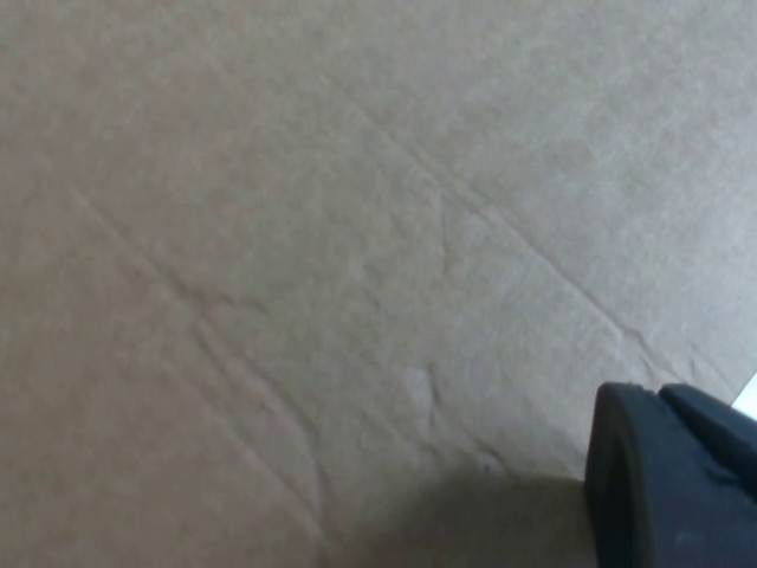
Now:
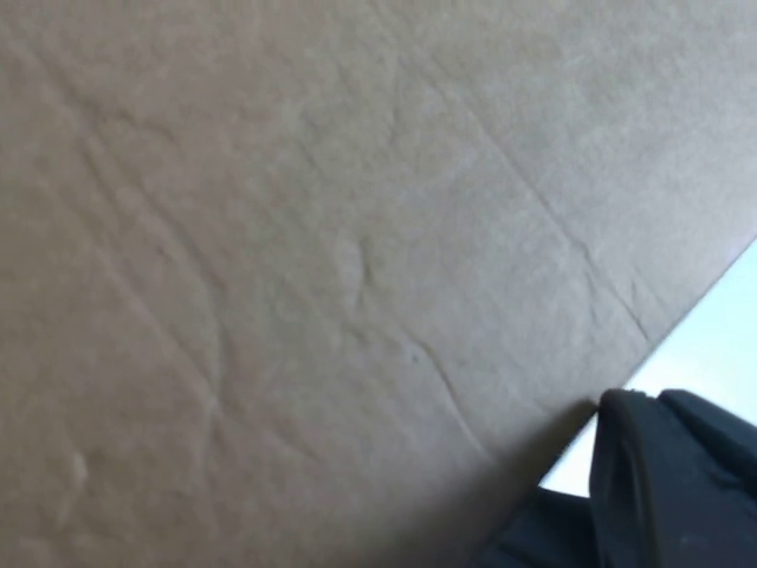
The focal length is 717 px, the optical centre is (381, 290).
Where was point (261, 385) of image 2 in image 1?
[357, 509]
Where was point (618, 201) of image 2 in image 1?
[665, 284]
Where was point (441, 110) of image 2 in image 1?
[486, 234]
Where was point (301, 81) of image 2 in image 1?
[360, 236]
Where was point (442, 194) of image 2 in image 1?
[495, 310]
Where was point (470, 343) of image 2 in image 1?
[537, 444]
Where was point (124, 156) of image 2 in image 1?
[227, 333]
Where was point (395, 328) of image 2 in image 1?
[467, 441]
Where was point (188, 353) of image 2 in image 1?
[294, 490]
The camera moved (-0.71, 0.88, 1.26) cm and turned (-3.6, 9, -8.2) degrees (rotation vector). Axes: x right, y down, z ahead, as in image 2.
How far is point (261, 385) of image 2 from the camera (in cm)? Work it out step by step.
Same point in image 1: (357, 509)
Lens distortion: small
Without the rotation = (357, 509) rotated by (3.6, -9, 8.2) degrees = (216, 451)
Shift in y = 451 − 385 = 66 px
Pixels from centre = 451 − 290 = 161 px
Depth = (focal length × move down − pixels from centre × move ahead) ÷ shift = (717 × 0.88 − 161 × 1.26) ÷ 66 = (630.96 − 202.86) ÷ 66 = 428.1 ÷ 66 = 6.5 cm
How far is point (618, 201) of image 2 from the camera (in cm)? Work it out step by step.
Same point in image 1: (665, 284)
Lens distortion: small
Without the rotation = (665, 284) rotated by (3.6, -9, 8.2) degrees = (543, 271)
Shift in x = 543 − 618 = -75 px
Pixels from centre = 543 − 381 = 162 px
Depth = (focal length × move right − pixels from centre × move ahead) ÷ shift = (717 × (-0.71) − 162 × 1.26) ÷ (-75) = (-509.07 − 204.12) ÷ (-75) = -713.19 ÷ (-75) = 9.5 cm
